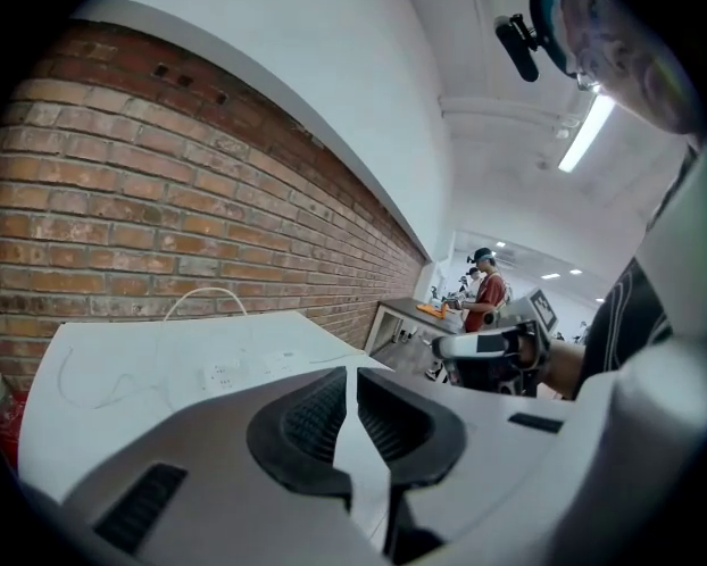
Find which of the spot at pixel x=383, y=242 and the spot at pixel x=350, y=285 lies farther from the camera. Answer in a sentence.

Out of the spot at pixel x=383, y=242 and the spot at pixel x=350, y=285, the one further from the camera is the spot at pixel x=383, y=242.

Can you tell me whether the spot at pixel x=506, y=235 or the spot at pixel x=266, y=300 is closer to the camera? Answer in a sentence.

Of the two, the spot at pixel x=506, y=235 and the spot at pixel x=266, y=300, the one nearest the camera is the spot at pixel x=266, y=300.

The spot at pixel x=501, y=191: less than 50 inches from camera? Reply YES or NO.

NO.

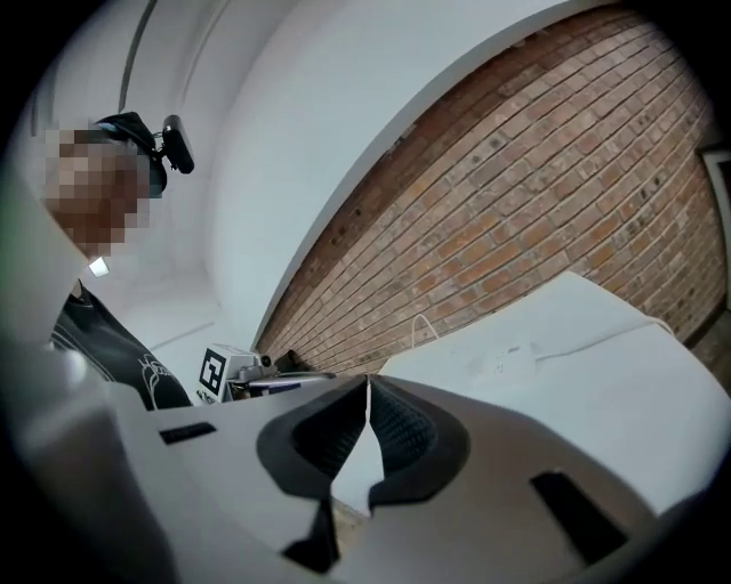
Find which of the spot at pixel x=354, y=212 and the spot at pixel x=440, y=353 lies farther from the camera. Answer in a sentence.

Out of the spot at pixel x=354, y=212 and the spot at pixel x=440, y=353, the one further from the camera is the spot at pixel x=354, y=212.

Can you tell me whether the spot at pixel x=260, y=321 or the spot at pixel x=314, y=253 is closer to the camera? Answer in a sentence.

Of the two, the spot at pixel x=260, y=321 and the spot at pixel x=314, y=253, the one nearest the camera is the spot at pixel x=314, y=253.

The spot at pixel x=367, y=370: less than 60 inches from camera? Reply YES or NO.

YES.

